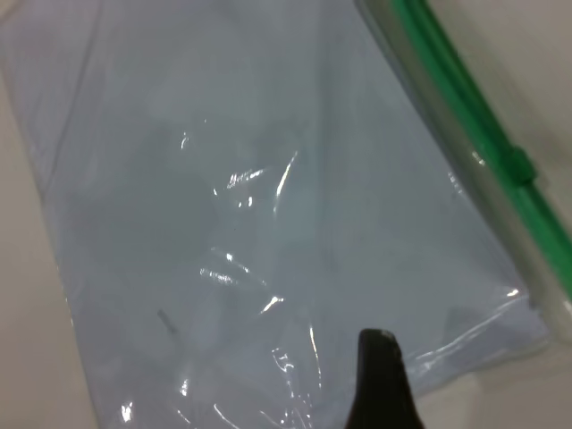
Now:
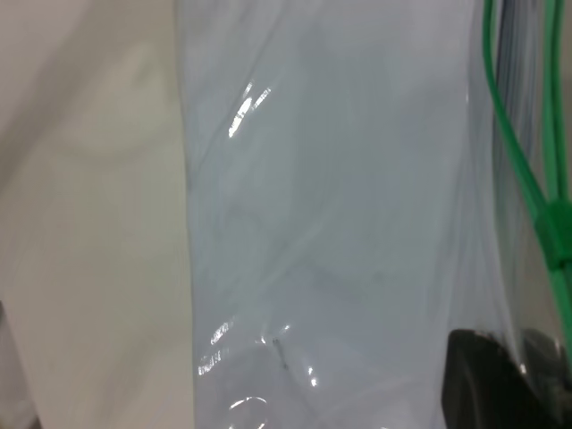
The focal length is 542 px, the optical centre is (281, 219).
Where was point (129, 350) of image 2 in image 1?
[32, 411]
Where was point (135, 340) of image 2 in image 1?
[34, 399]
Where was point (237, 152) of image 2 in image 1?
[66, 192]
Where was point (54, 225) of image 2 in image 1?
out of view
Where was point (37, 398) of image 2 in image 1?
out of view
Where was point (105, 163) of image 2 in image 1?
out of view
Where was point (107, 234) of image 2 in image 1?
out of view
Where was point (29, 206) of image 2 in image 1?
out of view
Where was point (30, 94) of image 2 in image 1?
out of view
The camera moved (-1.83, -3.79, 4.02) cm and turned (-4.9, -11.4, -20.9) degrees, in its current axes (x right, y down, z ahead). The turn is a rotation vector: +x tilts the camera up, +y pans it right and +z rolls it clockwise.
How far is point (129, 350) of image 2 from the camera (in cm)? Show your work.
Match in image 1: (32, 411)
Lens distortion: small
Without the rotation = (32, 411) rotated by (4.9, 11.4, 20.9) degrees = (116, 276)
Disparity in y = 276 - 350 = -74 px
Pixels from centre = 276 - 219 = 57 px
Depth = (focal length * move down - pixels from centre * move ahead) / disparity = (542 * (-3.79) - 57 * 4.02) / (-74) = (-2054.18 - 229.14) / (-74) = -2283.32 / (-74) = 30.9 cm
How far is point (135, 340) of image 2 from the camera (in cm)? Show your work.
Match in image 1: (34, 399)
Lens distortion: small
Without the rotation = (34, 399) rotated by (4.9, 11.4, 20.9) degrees = (121, 267)
Disparity in y = 267 - 340 = -73 px
Pixels from centre = 267 - 219 = 48 px
Depth = (focal length * move down - pixels from centre * move ahead) / disparity = (542 * (-3.79) - 48 * 4.02) / (-73) = (-2054.18 - 192.96) / (-73) = -2247.14 / (-73) = 30.8 cm
